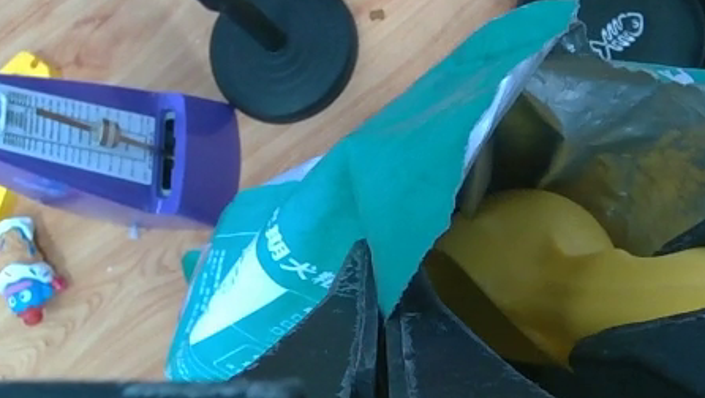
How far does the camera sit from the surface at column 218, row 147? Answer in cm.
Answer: 47.8 cm from the camera.
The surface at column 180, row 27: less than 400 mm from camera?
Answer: no
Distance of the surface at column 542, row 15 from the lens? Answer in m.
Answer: 0.134 m, roughly.
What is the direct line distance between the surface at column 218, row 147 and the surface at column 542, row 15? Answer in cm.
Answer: roughly 36.8 cm
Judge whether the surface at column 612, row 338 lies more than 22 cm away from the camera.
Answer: no
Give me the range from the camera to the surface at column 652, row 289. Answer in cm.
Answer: 12.9 cm or so.
